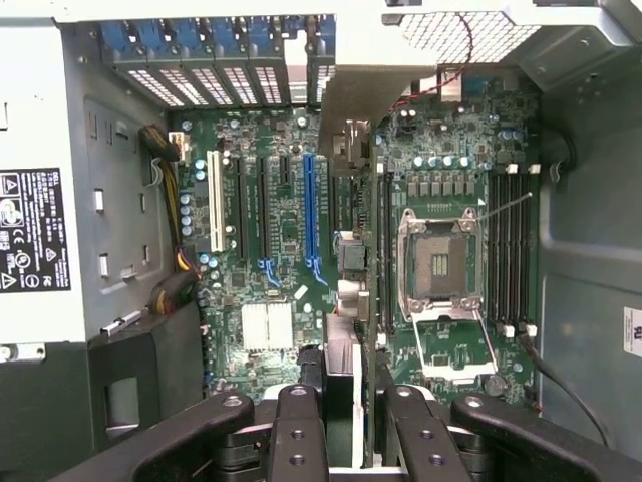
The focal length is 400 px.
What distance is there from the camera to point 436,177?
0.352 meters

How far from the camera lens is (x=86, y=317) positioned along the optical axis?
0.213 m

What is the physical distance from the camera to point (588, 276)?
0.982ft

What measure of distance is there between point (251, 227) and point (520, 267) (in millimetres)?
247

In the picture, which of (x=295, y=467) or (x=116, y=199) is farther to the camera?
(x=116, y=199)

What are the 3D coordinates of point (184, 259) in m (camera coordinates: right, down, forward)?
(-0.110, 0.011, 0.320)

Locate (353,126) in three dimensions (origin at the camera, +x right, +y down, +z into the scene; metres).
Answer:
(0.010, -0.037, 0.121)

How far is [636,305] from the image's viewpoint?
255 millimetres

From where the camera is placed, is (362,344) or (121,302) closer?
(362,344)

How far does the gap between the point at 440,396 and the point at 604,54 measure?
29.2cm

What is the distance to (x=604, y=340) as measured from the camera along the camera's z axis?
0.284 meters

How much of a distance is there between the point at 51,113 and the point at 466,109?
0.311 meters

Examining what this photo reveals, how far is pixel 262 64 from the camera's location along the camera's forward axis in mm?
247

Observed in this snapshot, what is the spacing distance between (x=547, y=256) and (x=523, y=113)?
0.424 ft

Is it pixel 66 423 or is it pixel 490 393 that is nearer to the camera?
pixel 66 423

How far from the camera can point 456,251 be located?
1.167 feet

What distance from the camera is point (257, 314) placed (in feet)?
1.152

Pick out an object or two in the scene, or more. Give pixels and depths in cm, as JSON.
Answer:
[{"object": "green motherboard", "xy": [281, 287], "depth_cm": 35.5}, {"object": "gpu", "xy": [340, 368], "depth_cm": 11.9}, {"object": "small silver heatsink", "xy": [266, 326], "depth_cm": 35.2}]
